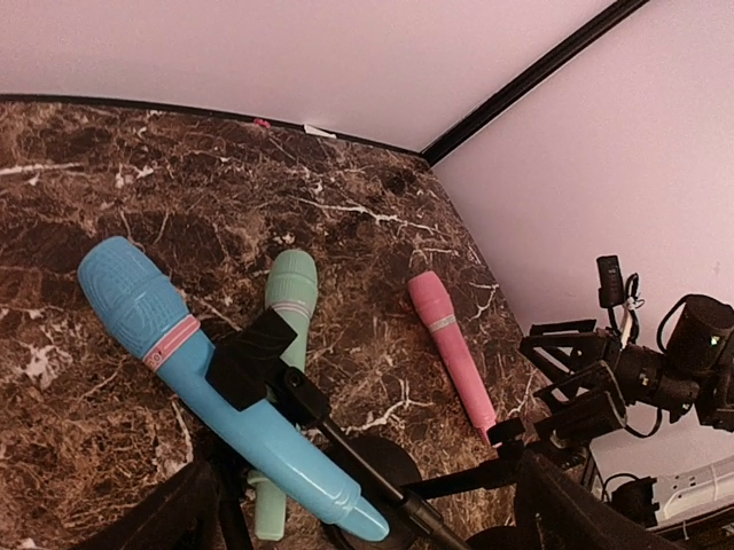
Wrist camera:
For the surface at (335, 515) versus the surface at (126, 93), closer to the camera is the surface at (335, 515).
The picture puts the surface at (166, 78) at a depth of 35.4cm.
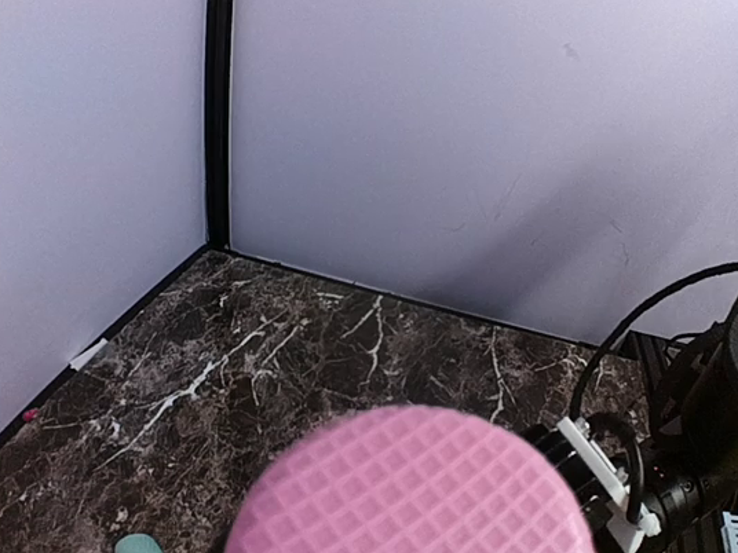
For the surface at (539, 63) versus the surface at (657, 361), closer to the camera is the surface at (539, 63).
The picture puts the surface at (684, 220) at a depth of 58.1cm.
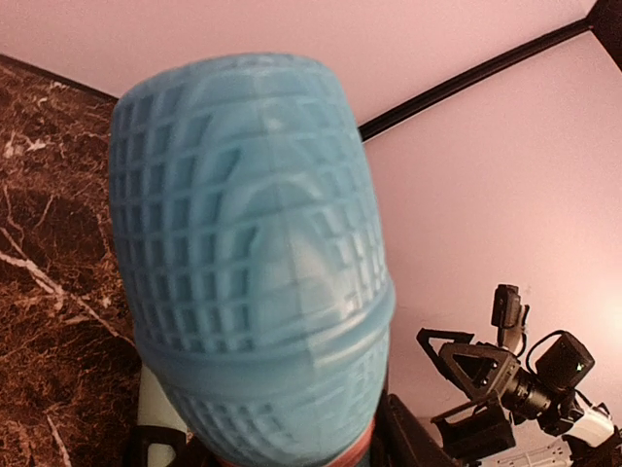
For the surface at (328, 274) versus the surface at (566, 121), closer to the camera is the surface at (328, 274).
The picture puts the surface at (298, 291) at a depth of 4.6cm.
